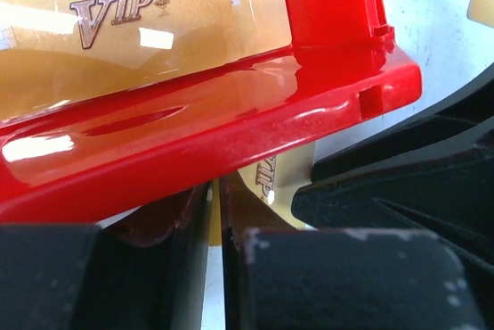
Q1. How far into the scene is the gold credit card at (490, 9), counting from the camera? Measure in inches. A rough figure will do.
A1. Measured from the camera, the gold credit card at (490, 9) is 8 inches away.

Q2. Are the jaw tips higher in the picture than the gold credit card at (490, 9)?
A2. No.

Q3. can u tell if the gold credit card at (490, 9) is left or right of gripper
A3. Aligning the TCP with the gold credit card at (490, 9) requires a shift to the right.

